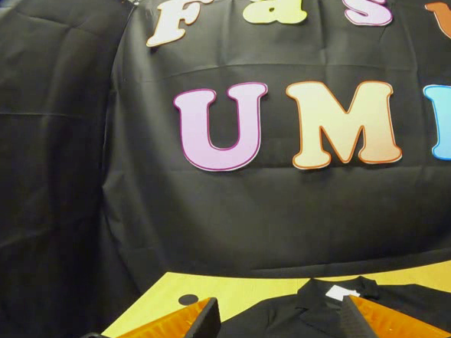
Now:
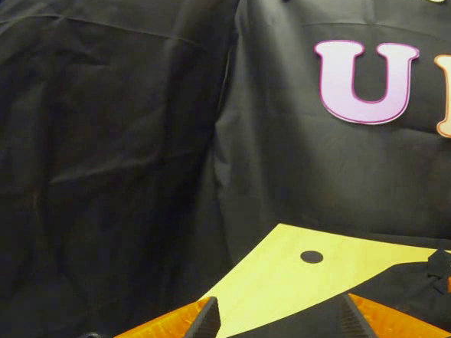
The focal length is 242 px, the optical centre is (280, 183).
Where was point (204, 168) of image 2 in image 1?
[100, 228]
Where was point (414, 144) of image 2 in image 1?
[276, 181]
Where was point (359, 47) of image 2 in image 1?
[211, 94]
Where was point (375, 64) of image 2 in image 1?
[227, 109]
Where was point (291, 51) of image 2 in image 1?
[155, 107]
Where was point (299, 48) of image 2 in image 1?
[161, 103]
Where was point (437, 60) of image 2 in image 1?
[288, 90]
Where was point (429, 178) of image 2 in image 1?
[297, 211]
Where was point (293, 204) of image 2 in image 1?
[182, 251]
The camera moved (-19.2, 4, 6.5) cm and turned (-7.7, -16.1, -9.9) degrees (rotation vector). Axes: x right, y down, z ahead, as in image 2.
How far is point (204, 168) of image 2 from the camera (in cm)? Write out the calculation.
In image 1: (100, 228)
Lens distortion: too large to triangulate
Estimated depth: about 80.5 cm
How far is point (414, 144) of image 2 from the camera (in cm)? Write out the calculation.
In image 1: (276, 181)
Lens distortion: too large to triangulate
Estimated depth: about 59.5 cm
